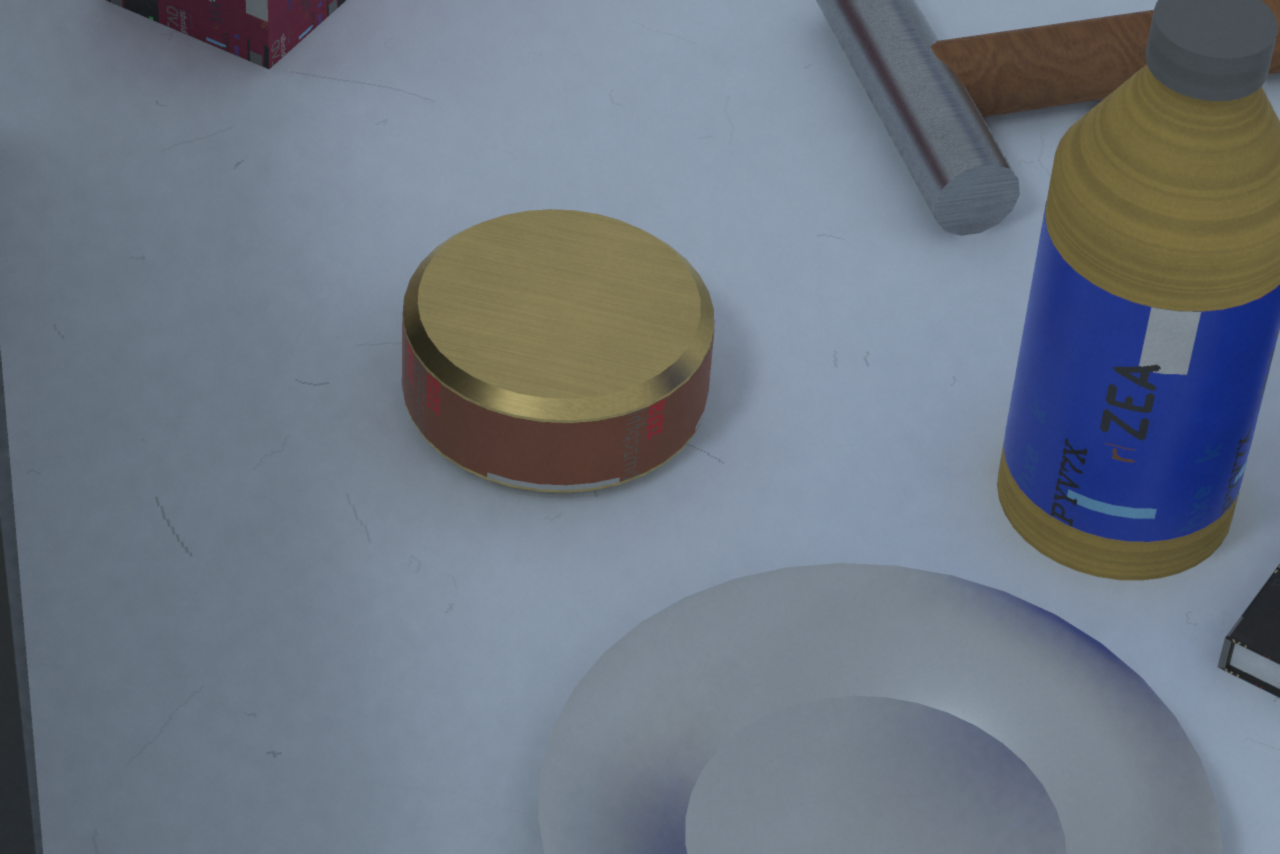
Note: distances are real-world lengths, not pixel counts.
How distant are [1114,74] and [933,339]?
12.3 centimetres

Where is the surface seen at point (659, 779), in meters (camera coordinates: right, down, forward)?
(0.005, 0.087, 0.851)

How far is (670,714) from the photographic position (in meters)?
0.86

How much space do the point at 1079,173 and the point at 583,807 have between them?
0.20 meters

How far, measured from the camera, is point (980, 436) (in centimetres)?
95.7

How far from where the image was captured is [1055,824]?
0.85 metres

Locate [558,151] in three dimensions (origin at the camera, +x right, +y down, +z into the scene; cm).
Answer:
(-2.5, -8.3, 103.6)

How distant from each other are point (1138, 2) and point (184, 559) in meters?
0.38

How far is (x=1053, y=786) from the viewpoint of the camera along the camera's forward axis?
0.86 m

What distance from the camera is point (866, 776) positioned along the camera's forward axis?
860 millimetres

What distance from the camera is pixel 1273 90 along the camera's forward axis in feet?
3.53

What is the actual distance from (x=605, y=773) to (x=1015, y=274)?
0.24 metres

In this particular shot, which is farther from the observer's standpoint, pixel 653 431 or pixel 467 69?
pixel 467 69

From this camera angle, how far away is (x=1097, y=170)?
2.786 feet

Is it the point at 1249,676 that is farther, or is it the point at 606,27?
the point at 606,27

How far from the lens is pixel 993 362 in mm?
979

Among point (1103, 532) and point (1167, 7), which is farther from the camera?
point (1103, 532)
